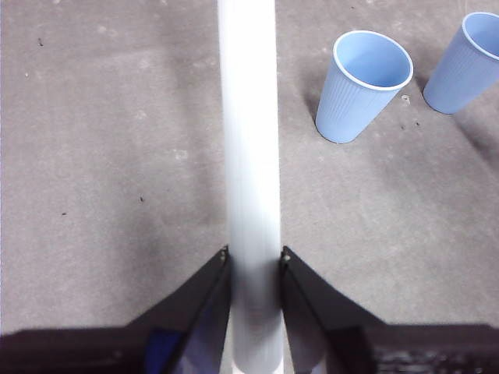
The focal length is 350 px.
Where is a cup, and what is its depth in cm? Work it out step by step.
Position in the image: (369, 66)
Edges: (331, 62), (381, 109)
Apparent size = √((381 - 331)² + (109 - 62)²) = 69 px
True size ≈ 7.2 cm
Depth = focal length × true size / apparent size = 350 × 7.2 / 69 = 36.5 cm
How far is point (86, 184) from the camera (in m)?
0.36
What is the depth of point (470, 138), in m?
0.47
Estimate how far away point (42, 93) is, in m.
0.41
